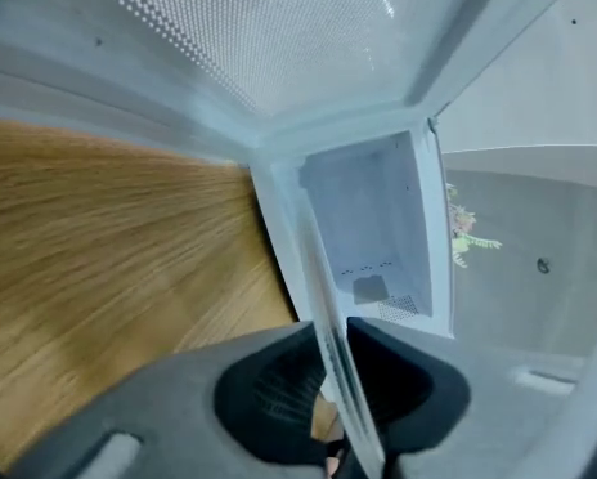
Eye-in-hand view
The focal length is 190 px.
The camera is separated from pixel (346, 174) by 16.8 inches.
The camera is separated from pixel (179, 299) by 5.4 inches.
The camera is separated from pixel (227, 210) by 8.5 inches.
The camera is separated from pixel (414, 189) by 8.4 inches.
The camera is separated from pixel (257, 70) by 3.0 inches.
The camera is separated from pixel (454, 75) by 3.0 inches.
